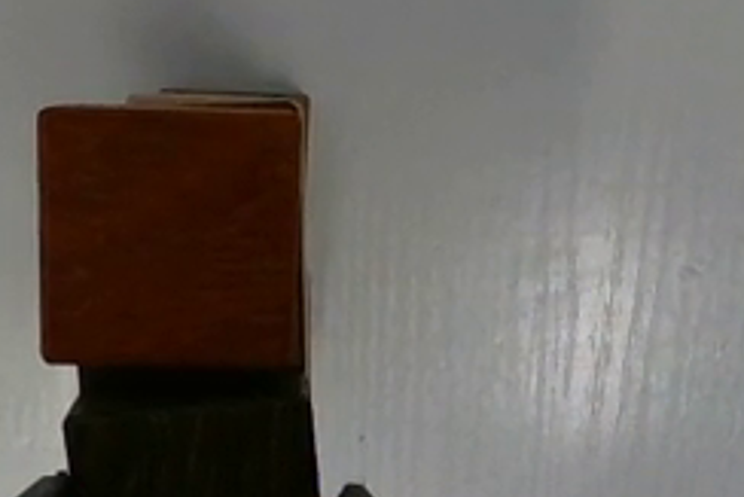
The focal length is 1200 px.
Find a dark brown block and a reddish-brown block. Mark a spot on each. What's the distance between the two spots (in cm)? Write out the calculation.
Dark brown block: pixel (193, 461), depth ~ 14.1 cm
Reddish-brown block: pixel (172, 199), depth ~ 13.7 cm
Offset across the image ~ 3.0 cm
Depth offset = 14.1 - 13.7 = 0.4 cm
Straight-line distance = sqrt(offset across the image**2 + depth offset**2) = sqrt(3.0**2 + 0.4**2) = 3.0 cm
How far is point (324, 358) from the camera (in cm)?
26.2
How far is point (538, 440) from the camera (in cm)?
26.6
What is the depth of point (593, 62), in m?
0.246
